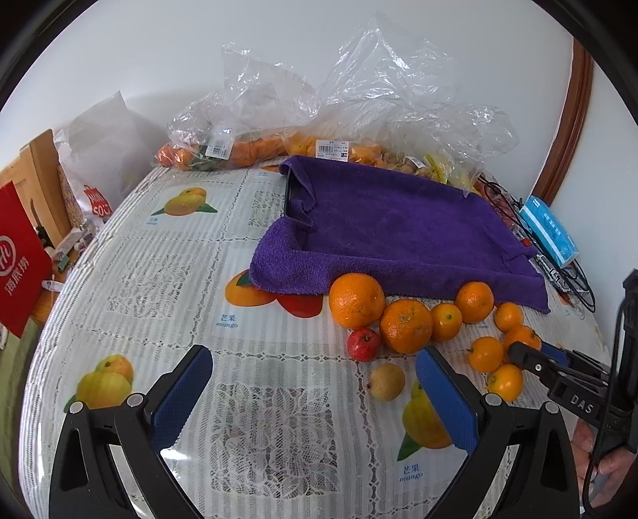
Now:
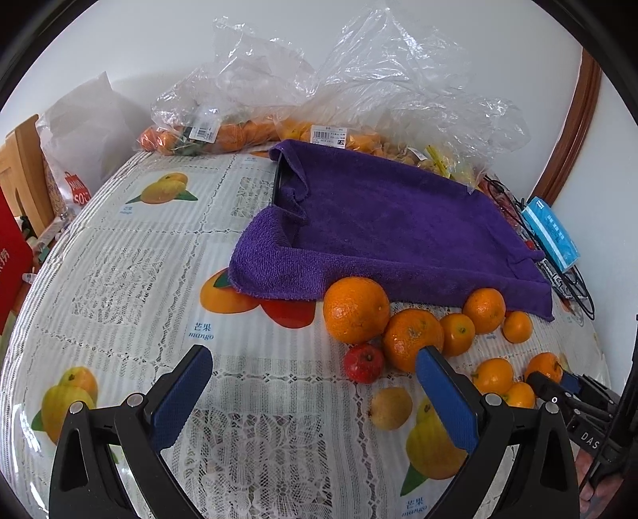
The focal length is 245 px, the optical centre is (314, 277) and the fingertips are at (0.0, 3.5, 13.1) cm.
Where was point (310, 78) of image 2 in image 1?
[313, 98]
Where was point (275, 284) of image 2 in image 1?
[289, 281]
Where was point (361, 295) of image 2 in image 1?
[359, 287]
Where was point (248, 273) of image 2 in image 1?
[266, 272]
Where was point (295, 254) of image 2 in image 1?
[304, 255]
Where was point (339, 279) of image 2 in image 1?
[341, 275]
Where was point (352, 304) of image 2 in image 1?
[351, 294]
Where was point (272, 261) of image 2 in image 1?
[286, 262]
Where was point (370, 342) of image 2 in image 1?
[368, 326]
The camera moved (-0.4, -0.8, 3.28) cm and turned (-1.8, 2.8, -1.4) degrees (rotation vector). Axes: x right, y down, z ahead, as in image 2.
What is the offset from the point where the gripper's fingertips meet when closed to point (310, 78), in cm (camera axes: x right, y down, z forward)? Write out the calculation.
Same point in image 1: (313, 98)
Lens distortion: too large to triangulate
Depth ≈ 20.8 cm
Right of the camera ≈ -0.5 cm
Down from the camera ≈ -22.3 cm
Offset = (right, down, depth) − fingertips = (-0.5, -22.3, 20.8) − (0.0, 3.5, 13.1) = (-0.5, -25.8, 7.7) cm
Between the fingers? no
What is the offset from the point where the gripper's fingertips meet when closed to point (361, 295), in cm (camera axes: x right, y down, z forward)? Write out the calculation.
Same point in image 1: (359, 287)
Lens distortion: small
With the camera's turn undone = (359, 287) rotated by (1.8, -2.8, 1.4) degrees = (347, 280)
Parallax in y = 280 − 295 = -15 px
Pixels from centre = 280 − 277 = 3 px
Depth = (focal length × move down − pixels from centre × move ahead) / parallax = (245 × (-0.8) − 3 × 3.28) / (-15) = (-196 − 9.84) / (-15) = -205.84 / (-15) = 13.7 cm
Right of the camera = (x − centre x) × depth / focal length = (361 − 314) × 13.7 / 245 = 2.6 cm
Down from the camera = (y − centre y) × depth / focal length = (295 − 277) × 13.7 / 245 = 1.0 cm
Offset = (right, down, depth) − fingertips = (2.6, 1.0, 13.7) − (0.0, 3.5, 13.1) = (2.6, -2.5, 0.6) cm
Between the fingers? no
